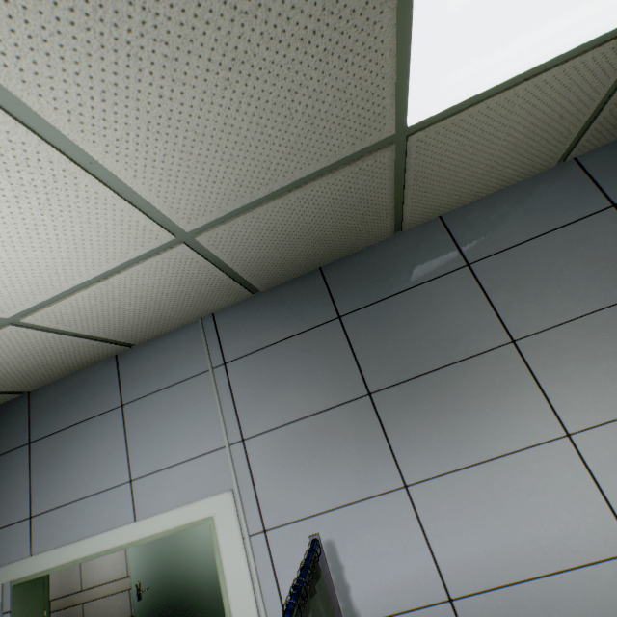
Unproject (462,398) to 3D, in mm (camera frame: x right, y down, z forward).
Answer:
(815, 478, 1635)

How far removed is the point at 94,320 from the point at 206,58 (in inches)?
60.2

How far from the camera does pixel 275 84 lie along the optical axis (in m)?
0.90

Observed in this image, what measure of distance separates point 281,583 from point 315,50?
2291 millimetres

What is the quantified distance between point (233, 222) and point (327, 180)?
0.45 meters

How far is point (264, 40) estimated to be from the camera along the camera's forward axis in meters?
0.79

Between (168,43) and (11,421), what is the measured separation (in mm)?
2936

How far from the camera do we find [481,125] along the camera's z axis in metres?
1.32

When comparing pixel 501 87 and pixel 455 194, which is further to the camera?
pixel 455 194

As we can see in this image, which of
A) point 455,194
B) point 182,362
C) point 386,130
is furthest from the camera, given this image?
point 182,362

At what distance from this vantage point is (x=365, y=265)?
6.46 ft

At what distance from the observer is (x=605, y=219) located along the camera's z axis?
1.69m

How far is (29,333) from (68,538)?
139cm

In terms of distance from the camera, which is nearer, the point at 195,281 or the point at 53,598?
the point at 195,281

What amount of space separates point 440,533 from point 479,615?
0.33 metres

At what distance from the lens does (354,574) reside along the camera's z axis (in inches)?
61.0

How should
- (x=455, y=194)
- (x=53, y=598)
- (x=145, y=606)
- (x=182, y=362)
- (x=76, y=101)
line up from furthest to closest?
1. (x=53, y=598)
2. (x=145, y=606)
3. (x=182, y=362)
4. (x=455, y=194)
5. (x=76, y=101)

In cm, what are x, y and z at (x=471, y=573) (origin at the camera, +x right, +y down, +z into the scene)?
(76, 123, 144)

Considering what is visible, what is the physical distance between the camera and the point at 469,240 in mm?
1845

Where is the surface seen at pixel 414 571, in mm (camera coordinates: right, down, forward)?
(510, 1270, 1491)

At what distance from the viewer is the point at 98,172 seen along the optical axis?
98 cm

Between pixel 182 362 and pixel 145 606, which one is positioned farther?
pixel 145 606

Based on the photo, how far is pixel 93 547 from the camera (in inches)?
75.4
